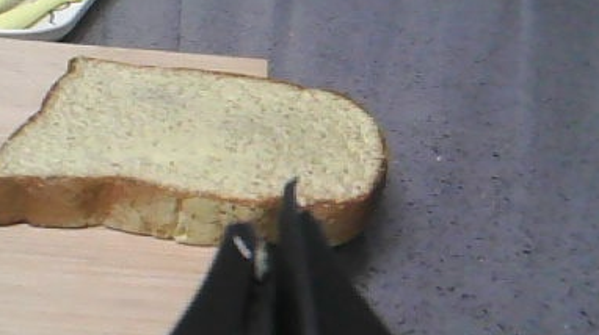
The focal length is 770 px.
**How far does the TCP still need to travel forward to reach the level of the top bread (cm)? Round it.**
About 16 centimetres.

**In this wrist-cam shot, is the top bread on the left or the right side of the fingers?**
Left.

